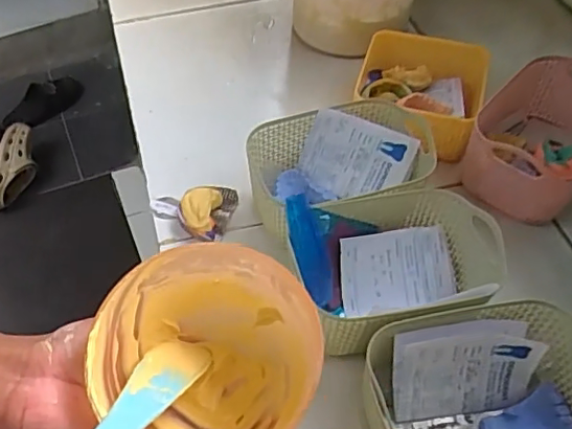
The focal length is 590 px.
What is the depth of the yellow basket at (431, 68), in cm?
67.7
